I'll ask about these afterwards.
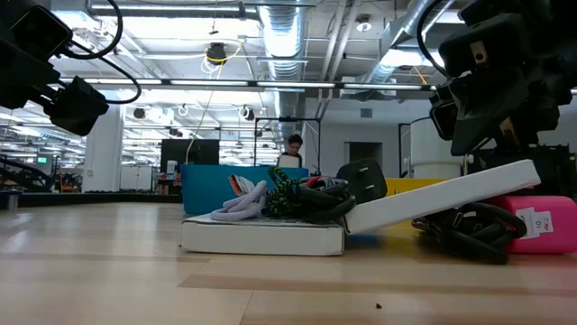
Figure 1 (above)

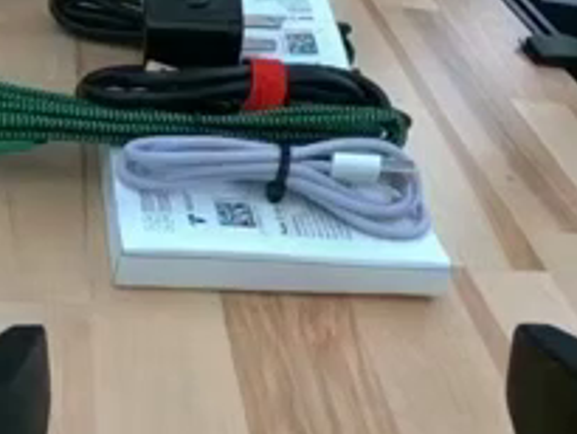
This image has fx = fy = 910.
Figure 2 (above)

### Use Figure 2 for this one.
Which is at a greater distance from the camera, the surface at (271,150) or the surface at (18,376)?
the surface at (271,150)

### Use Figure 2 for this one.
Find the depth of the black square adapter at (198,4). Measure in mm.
387 mm

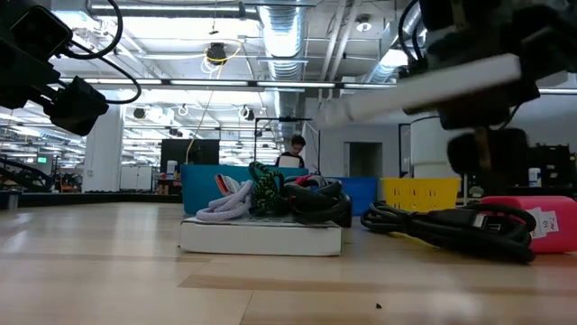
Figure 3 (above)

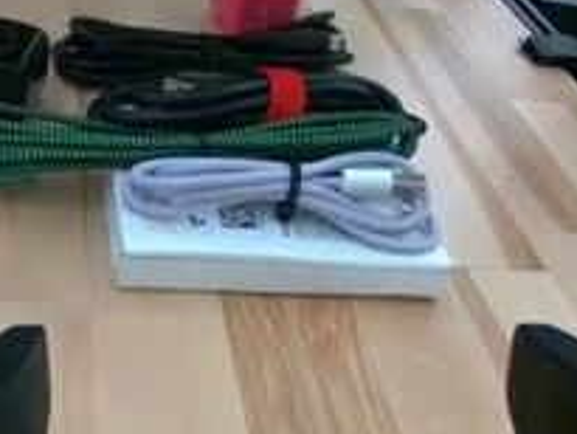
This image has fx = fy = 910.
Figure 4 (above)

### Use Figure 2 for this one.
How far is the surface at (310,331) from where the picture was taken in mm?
326 mm

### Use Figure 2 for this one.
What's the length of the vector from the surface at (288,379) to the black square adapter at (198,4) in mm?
170 mm

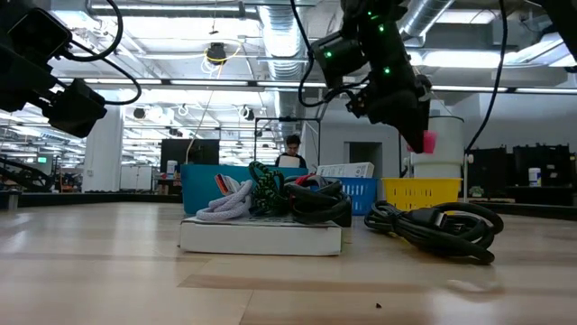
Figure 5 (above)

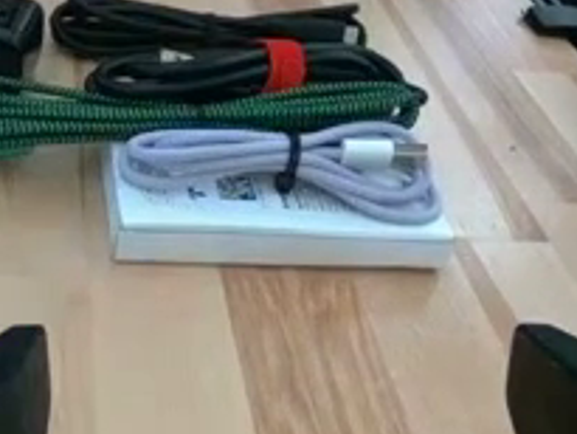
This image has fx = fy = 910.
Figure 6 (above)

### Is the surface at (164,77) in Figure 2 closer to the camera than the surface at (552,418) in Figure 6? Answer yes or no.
no

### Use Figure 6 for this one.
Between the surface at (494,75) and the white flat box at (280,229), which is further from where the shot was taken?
the surface at (494,75)

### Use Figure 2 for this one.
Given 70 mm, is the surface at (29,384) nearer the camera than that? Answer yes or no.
no

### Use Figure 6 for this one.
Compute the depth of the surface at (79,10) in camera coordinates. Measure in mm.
394 mm

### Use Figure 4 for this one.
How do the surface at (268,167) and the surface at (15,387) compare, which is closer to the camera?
the surface at (15,387)

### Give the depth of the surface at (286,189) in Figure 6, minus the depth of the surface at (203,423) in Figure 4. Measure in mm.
59 mm

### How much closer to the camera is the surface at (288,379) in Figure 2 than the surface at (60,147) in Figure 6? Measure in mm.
51 mm

